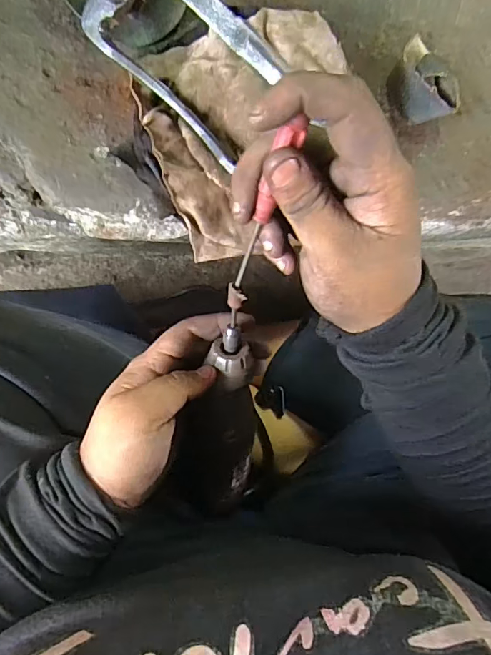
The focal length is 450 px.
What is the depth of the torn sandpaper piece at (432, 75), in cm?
34.5
